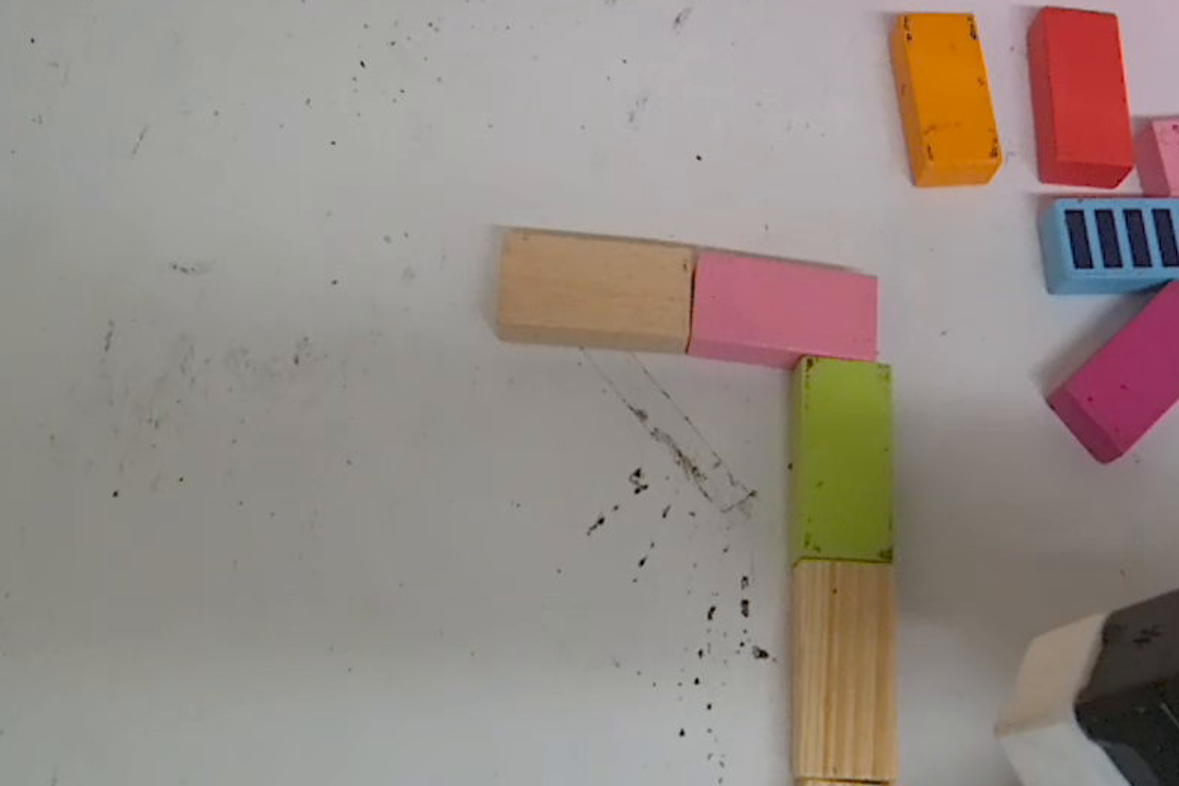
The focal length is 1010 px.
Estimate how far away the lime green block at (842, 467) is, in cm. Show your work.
Actual size ~ 5.9 cm
Edge pixels: (842, 361), (842, 560)
Size in the image = 560 - 361 = 199 px
Distance from the camera = focal length * actual size / size in the image = 1010 * 5.9 / 199 = 29.9 cm
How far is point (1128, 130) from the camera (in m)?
0.354
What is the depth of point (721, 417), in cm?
32.0
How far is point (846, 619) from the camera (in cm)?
29.5
